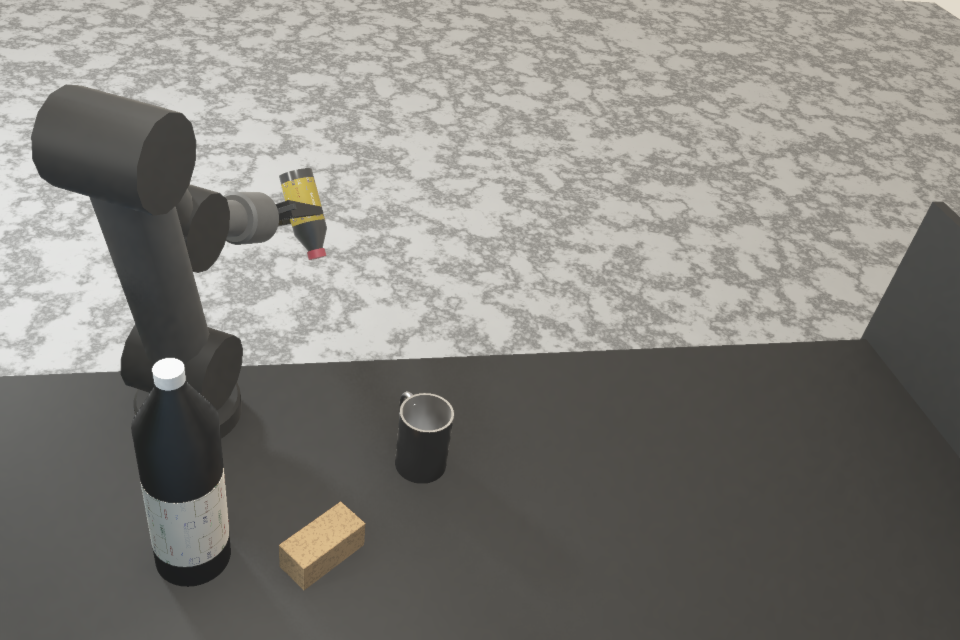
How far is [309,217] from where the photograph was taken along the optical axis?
4.722ft

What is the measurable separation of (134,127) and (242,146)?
2.735m

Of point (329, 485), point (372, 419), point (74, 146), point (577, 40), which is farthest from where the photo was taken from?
point (577, 40)

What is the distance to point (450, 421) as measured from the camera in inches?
45.82

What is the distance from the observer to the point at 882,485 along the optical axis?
1.315 meters

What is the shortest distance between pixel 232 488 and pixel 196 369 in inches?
6.50

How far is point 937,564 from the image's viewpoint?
1.212 m

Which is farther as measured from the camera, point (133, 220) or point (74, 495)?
point (74, 495)

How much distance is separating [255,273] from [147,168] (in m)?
2.048

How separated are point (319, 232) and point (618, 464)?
0.604 m

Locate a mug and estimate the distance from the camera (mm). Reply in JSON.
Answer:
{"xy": [423, 446], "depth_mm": 1161}

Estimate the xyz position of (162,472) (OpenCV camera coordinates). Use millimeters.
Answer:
(-328, 158, 917)

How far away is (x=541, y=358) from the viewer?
1.439 meters

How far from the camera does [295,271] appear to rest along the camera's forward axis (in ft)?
9.564

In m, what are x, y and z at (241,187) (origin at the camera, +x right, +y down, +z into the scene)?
(-0.876, -0.487, 3.259)

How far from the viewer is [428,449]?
3.825ft

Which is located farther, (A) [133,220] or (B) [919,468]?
(B) [919,468]

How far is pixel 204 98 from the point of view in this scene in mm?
3747
